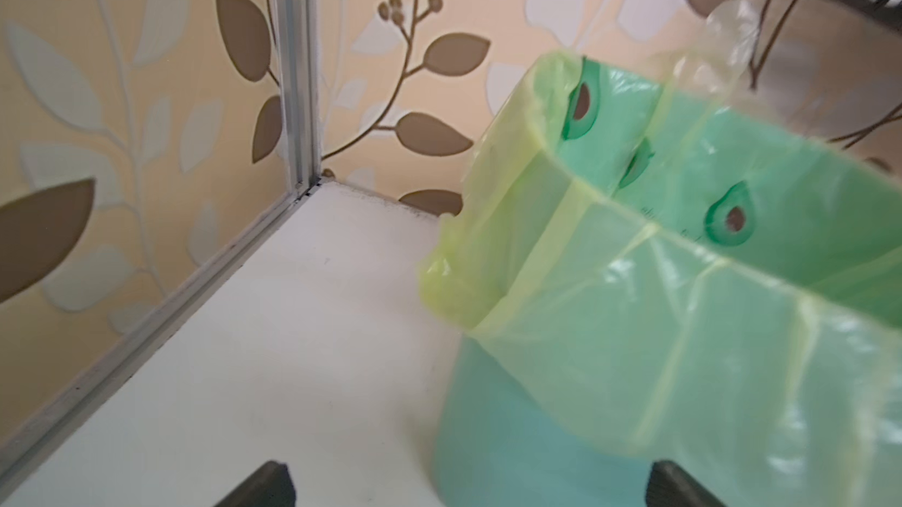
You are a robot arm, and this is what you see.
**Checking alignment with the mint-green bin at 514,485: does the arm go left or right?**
right

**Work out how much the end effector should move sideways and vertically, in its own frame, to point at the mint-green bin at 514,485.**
right 25 millimeters, then down 109 millimeters

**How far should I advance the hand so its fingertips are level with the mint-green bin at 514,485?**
73 millimeters

